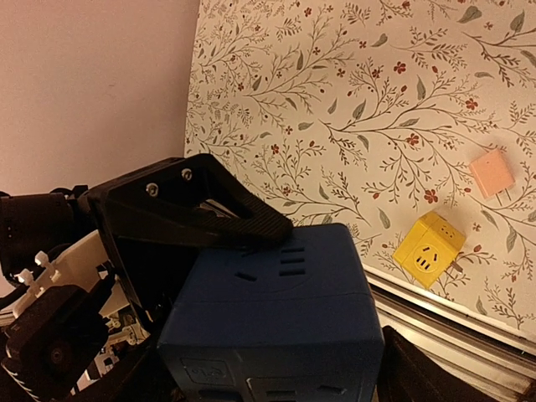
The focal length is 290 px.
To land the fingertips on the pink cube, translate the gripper 22.9cm right, 1.5cm up and 16.2cm forward.
